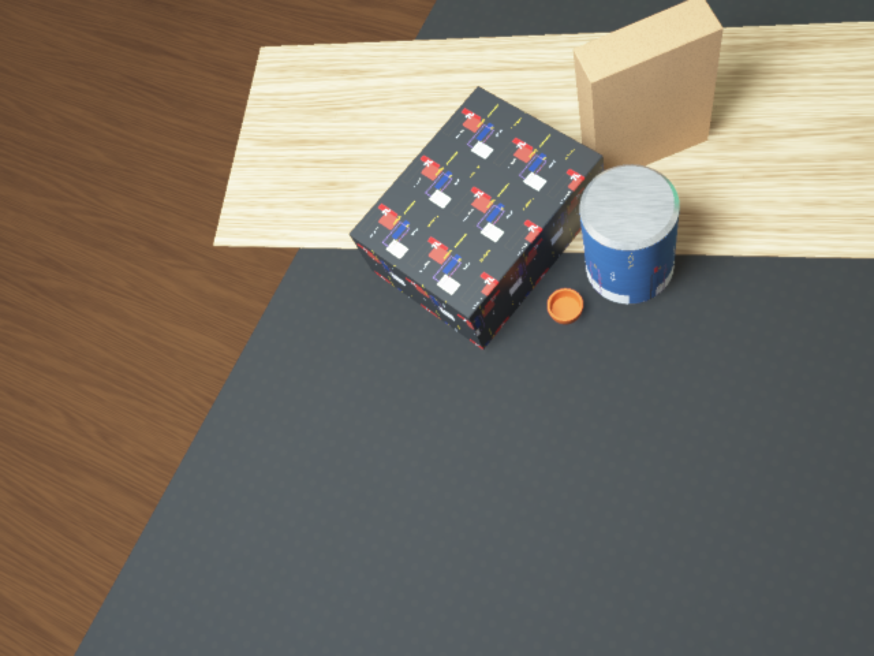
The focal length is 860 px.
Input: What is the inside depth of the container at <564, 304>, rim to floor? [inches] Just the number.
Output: 0.4
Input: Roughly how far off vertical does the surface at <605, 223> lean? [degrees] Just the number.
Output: 90
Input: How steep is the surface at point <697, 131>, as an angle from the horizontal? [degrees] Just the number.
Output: 90
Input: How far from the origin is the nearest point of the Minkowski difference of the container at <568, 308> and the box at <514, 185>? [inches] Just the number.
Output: 0.8
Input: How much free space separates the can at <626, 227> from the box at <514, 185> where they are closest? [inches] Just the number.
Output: 0.7
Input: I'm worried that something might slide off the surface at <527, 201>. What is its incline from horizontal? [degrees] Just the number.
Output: 0
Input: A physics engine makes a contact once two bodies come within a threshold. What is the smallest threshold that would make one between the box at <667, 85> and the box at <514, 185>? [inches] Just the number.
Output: 0.4
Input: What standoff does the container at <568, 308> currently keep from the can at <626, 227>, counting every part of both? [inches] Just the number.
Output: 0.6
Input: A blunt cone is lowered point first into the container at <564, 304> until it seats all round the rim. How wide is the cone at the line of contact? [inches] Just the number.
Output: 1.0
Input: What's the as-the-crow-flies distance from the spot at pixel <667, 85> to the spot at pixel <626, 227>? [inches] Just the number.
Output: 5.2
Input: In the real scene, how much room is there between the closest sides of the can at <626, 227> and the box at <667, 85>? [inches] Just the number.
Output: 2.0
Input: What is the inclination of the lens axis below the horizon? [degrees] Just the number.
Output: 65
